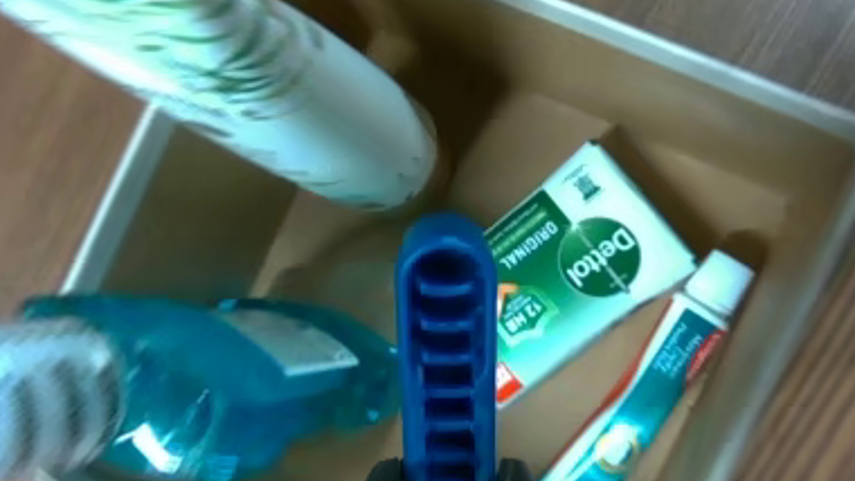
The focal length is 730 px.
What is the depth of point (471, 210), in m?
0.29
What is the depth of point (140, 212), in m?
0.23
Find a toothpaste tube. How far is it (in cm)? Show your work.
Position in the image: (583, 479)
Edges: (620, 380), (671, 413)
Size in the image = √((671 - 620)² + (413 - 380)²) = 61 px
True size ≈ 2.0 cm
Depth = focal length · true size / size in the image = 730 · 2.0 / 61 = 23.9 cm
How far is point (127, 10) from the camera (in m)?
0.11
